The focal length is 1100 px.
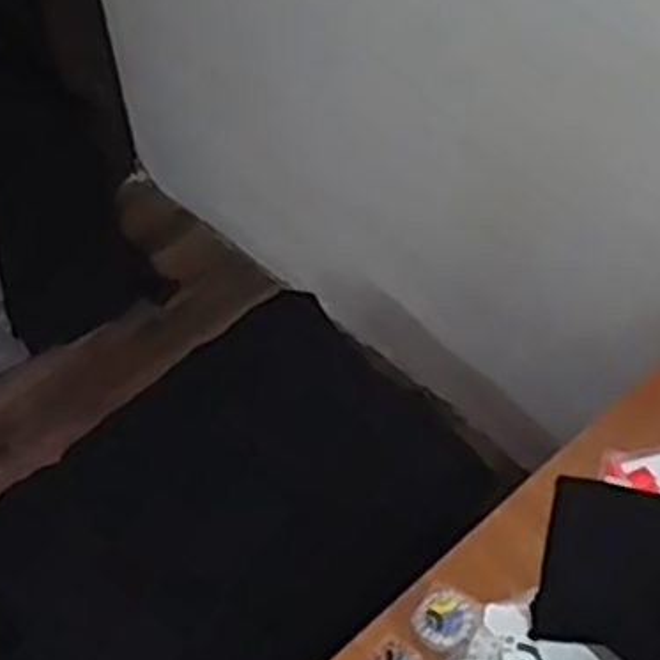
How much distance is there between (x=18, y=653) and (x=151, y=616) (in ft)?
0.470

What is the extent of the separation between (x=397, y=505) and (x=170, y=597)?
25.4cm

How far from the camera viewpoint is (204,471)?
1.185 metres

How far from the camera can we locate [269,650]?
3.611 feet

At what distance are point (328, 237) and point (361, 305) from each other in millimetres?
239

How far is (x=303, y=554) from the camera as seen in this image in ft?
3.691

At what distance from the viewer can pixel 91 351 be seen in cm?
204.1

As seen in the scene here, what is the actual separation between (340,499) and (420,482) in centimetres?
8.6

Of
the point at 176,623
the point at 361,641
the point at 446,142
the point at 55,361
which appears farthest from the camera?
the point at 55,361

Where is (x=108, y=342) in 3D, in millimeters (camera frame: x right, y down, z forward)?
(-418, 23, 2069)

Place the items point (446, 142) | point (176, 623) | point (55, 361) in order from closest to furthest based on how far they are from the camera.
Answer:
1. point (176, 623)
2. point (446, 142)
3. point (55, 361)

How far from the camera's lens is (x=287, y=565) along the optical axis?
1.122 m

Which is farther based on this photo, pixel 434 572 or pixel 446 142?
pixel 446 142

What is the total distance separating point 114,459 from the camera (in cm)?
119.2

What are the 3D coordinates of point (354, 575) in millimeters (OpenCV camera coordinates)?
(25, 252, 1129)

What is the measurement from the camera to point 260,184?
87.63 inches

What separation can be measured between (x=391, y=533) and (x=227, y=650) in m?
0.204

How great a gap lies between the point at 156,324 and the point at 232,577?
1014 millimetres

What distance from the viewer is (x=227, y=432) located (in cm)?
118.9

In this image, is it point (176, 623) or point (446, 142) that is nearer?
point (176, 623)

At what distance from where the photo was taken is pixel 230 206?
2236 mm

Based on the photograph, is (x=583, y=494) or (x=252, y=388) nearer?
(x=583, y=494)

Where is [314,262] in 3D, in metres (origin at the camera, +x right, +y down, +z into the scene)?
(-0.032, -0.135, 2.199)
